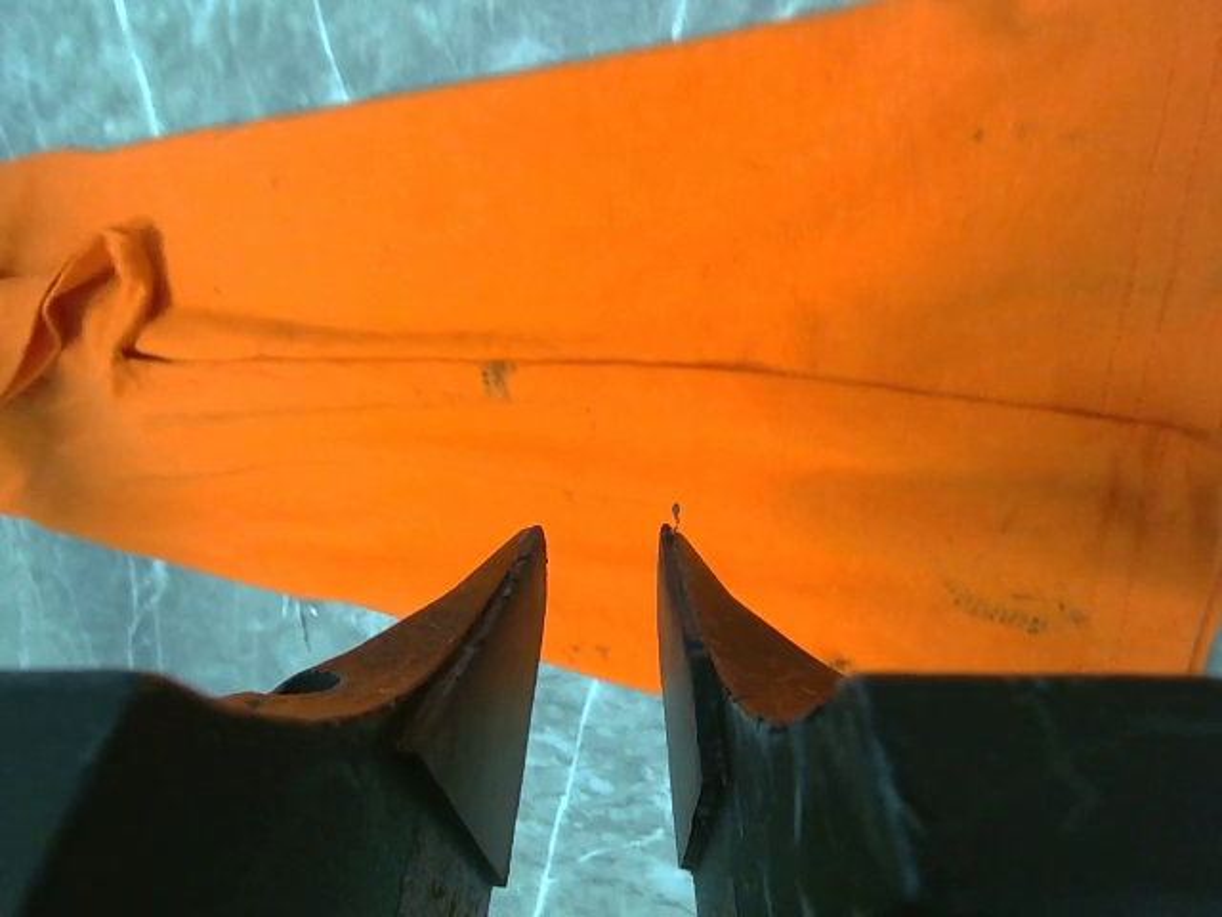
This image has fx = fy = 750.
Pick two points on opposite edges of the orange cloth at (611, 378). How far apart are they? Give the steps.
True span ~ 18.5 cm
Opposite edges: (611, 58), (611, 677)
Apparent span = 677 - 58 = 619 px
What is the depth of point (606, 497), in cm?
23.2
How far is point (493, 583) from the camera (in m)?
0.113
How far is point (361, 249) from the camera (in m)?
0.261
